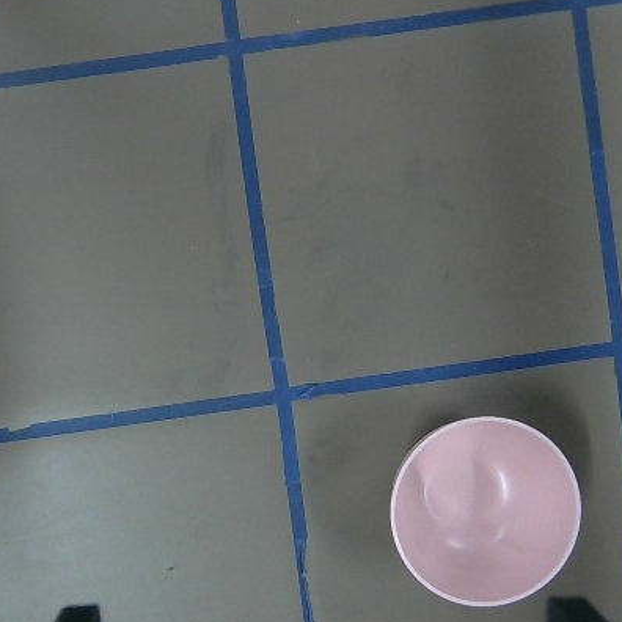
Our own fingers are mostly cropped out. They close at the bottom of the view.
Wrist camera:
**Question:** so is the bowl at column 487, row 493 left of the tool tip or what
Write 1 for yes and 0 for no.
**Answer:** 0

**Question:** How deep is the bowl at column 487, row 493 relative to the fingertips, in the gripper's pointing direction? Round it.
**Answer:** 34 centimetres

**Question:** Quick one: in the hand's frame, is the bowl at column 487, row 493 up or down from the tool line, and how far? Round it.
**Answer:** 7 centimetres down

